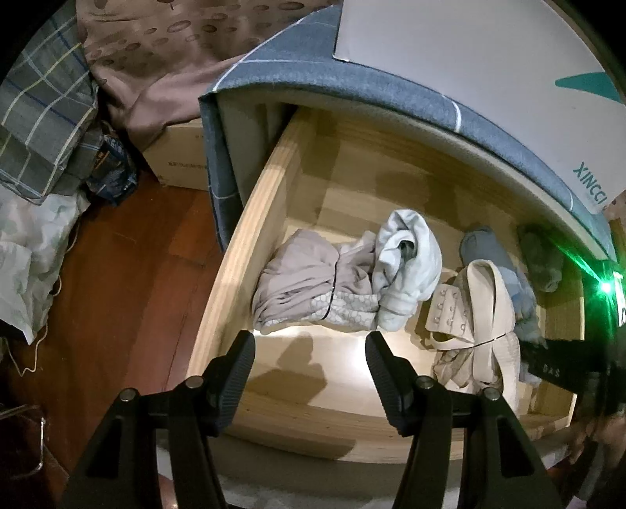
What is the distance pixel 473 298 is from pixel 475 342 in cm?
3.7

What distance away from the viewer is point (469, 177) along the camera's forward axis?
243 millimetres

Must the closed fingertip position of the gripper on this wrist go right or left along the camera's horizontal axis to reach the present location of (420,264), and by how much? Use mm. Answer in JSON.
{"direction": "right", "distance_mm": 69}

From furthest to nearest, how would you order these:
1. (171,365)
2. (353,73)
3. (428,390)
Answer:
(171,365) → (353,73) → (428,390)

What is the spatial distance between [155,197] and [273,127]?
1.981ft

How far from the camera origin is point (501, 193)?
0.773ft

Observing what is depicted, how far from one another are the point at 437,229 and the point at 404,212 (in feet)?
0.417

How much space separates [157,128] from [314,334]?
50.9 centimetres

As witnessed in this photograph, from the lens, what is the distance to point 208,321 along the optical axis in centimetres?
12.1

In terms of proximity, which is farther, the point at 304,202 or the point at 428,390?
the point at 304,202

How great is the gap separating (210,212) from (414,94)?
583 millimetres

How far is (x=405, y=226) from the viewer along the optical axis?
0.149m

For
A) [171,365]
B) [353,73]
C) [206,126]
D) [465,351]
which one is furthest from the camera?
[171,365]

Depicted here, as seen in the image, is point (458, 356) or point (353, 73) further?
point (458, 356)

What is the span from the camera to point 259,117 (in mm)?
143

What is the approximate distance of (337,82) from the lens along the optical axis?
90 mm

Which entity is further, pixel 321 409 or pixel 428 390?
pixel 321 409

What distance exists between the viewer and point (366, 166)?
0.257 meters

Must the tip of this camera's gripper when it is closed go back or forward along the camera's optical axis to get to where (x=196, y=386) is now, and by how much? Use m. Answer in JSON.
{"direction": "back", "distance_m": 0.061}

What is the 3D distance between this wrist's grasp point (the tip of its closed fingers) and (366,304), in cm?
4.8

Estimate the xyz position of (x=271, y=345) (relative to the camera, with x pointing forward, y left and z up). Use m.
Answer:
(0.192, 0.031, -0.063)

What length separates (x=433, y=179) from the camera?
26.4 cm

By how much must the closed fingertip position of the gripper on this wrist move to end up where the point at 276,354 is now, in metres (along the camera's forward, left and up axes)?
(0.060, 0.028, -0.036)

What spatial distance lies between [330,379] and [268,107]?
22.3cm

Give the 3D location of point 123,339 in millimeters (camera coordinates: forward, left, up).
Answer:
(455, 472, -176)

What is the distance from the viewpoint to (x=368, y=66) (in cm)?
10.7

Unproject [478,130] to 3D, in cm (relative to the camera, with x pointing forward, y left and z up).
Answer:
(9.1, -9.3, 7.7)
